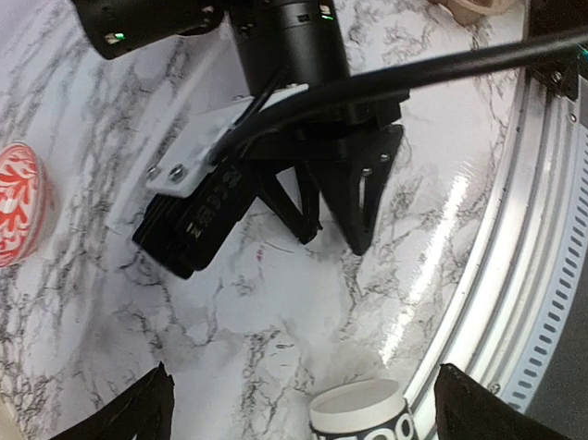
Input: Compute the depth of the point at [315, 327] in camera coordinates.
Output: 21.8 cm.
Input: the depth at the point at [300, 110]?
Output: 8.0 cm.
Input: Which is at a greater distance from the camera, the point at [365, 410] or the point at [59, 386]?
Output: The point at [59, 386].
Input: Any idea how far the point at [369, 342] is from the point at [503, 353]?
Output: 11.9 cm.
